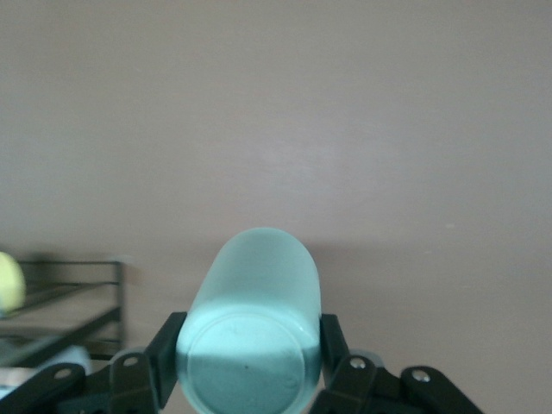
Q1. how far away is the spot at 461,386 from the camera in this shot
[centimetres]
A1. 41.6 cm

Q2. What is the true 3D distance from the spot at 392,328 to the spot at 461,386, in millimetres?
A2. 114 mm

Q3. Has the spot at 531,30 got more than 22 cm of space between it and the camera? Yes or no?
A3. yes

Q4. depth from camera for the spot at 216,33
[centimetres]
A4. 42.4 cm

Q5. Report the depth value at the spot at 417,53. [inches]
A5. 16.1 in

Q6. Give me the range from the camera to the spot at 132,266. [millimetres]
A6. 442 mm

